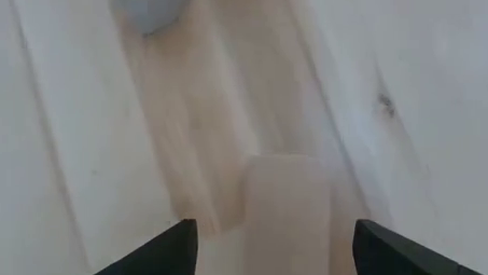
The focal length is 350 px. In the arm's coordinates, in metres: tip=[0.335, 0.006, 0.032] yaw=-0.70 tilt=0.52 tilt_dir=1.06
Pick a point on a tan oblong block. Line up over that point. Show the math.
Tan oblong block: pixel (284, 242)
Where the gripper would land: (279, 234)
Offset right in the image ≈ 0.002 m
Offset up in the image ≈ -0.002 m
Image right, in the arm's axes = (cos(yaw), sin(yaw)) = (cos(-0.70), sin(-0.70)) = (0.765, -0.644)
Image up, in the arm's axes = (-sin(yaw), cos(yaw)) = (0.644, 0.765)
Move = offset right × image right + offset up × image up = 0.002 × (0.765, -0.644) + (-0.002) × (0.644, 0.765) = (0.000, -0.003) m
New position = tip + move = (0.335, 0.006) + (0.000, -0.003) = (0.335, 0.003) m
Distance to move = √(0.000² + (-0.003)²) = 0.003 m
Lined up to begin with (within 0.02 m)? 0.003 < 0.02, so yes
